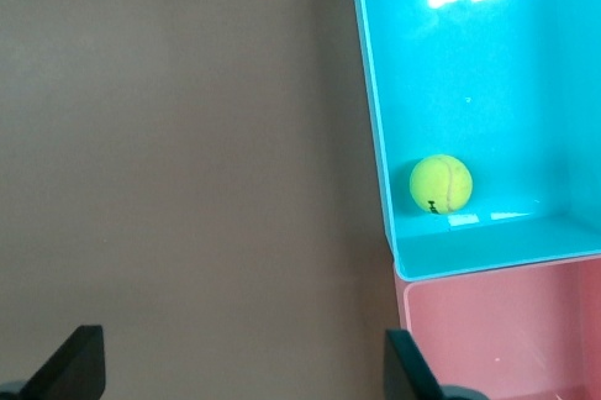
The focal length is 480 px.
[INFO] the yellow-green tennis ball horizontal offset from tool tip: 18.5 cm right
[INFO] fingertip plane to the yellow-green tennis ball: 33.7 cm
